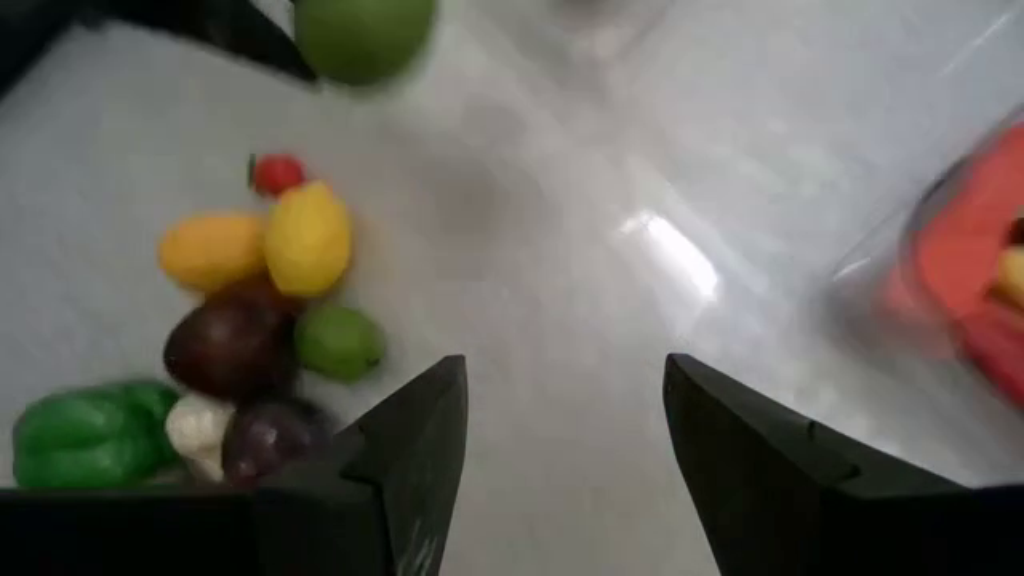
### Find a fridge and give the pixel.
not in the image

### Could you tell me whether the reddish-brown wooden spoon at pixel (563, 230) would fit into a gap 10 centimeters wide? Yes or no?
no reddish-brown wooden spoon in view

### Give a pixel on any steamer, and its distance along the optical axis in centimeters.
not found

